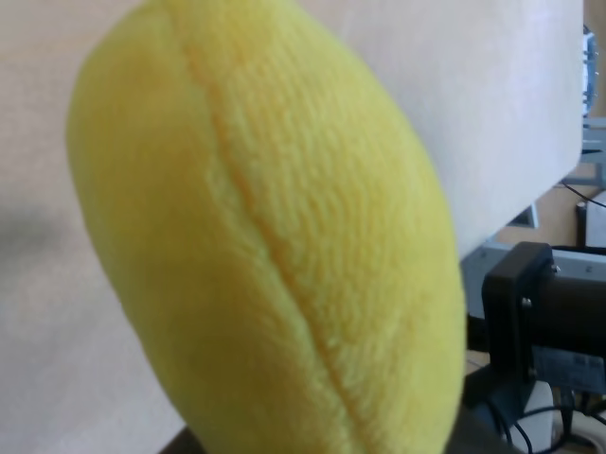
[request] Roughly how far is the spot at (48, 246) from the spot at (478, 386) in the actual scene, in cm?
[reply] 36.7cm
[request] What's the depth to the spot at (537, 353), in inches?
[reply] 19.1in
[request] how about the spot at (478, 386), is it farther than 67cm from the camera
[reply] no
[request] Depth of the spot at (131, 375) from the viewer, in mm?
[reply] 276mm
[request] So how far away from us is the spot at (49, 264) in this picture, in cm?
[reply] 24.0cm
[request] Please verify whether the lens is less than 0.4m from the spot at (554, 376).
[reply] no
